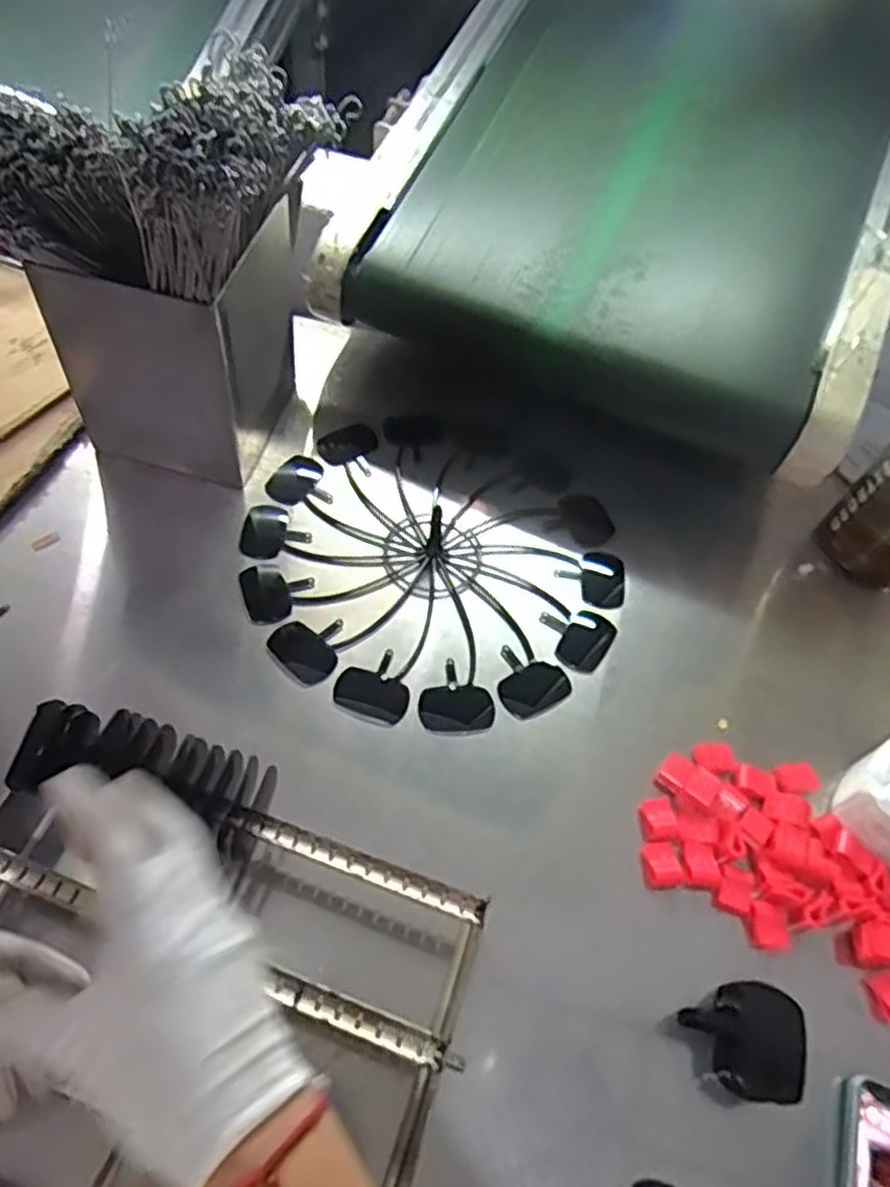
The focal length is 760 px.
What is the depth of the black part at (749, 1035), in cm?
45.8
